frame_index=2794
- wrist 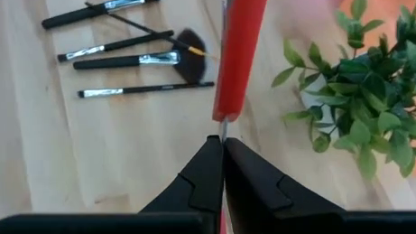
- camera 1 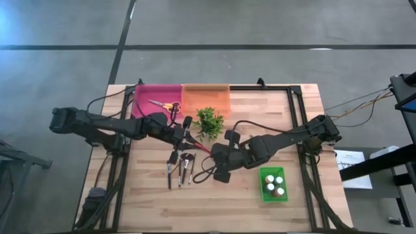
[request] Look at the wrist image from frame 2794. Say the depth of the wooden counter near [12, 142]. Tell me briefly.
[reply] The depth of the wooden counter near [12, 142] is 29.1 centimetres.
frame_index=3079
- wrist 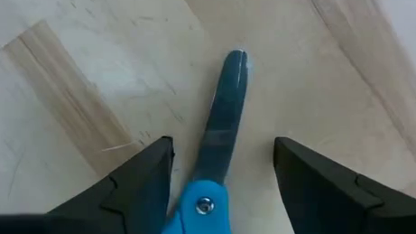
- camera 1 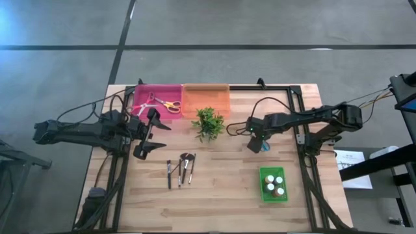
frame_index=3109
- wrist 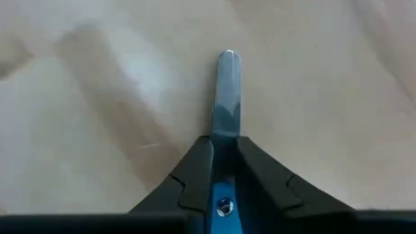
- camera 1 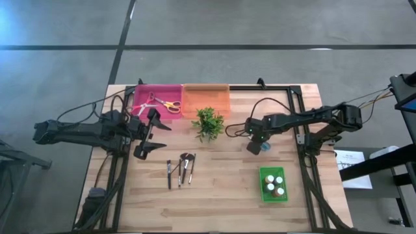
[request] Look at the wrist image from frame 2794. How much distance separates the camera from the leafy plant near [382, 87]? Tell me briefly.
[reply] The camera is separated from the leafy plant near [382, 87] by 22.6 centimetres.
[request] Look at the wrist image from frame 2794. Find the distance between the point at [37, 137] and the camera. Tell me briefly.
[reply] The point at [37, 137] lies at roughly 29.6 centimetres from the camera.
